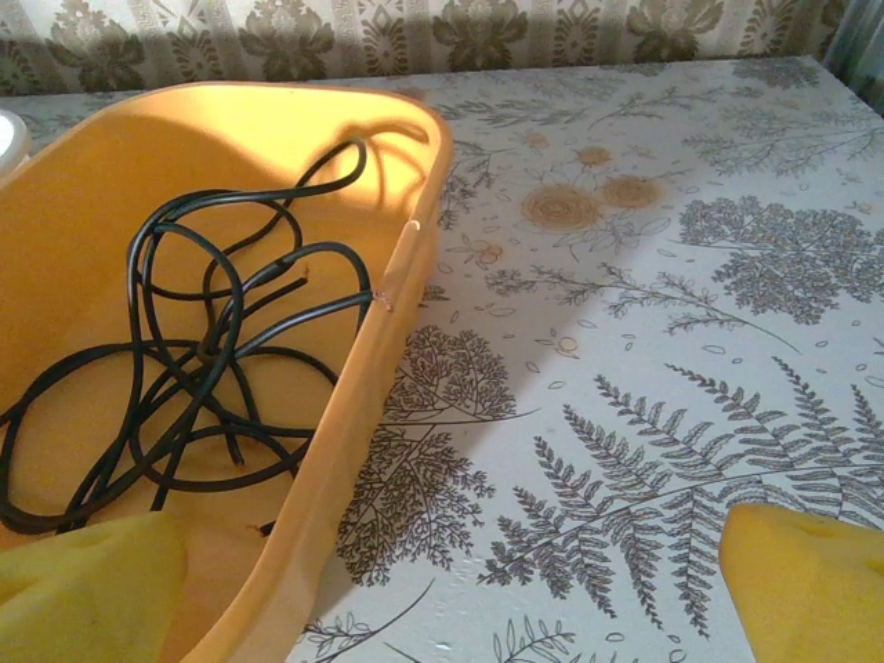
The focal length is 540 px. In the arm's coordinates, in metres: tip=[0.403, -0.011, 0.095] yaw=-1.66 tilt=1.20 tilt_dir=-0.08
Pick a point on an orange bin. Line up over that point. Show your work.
Orange bin: at (75, 206)
Where the gripper would land: (463, 650)
Error right in the image ≈ -0.153 m
Error up in the image ≈ 0.152 m
Image right, in the arm's axes = (cos(yaw), sin(yaw)) = (cos(-1.66), sin(-1.66)) = (-0.089, -0.996)
Image up, in the arm's axes = (-sin(yaw), cos(yaw)) = (0.996, -0.089)
Move = error right × image right + error up × image up = -0.153 × (-0.089, -0.996) + 0.152 × (0.996, -0.089) = (0.165, 0.139) m
New position = tip + move = (0.403, -0.011) + (0.165, 0.139) = (0.568, 0.128) m
Length of the move = √(0.165² + 0.139²) = 0.216 m
Already lined up (within 0.02 m)? 0.216 ≥ 0.02, so no
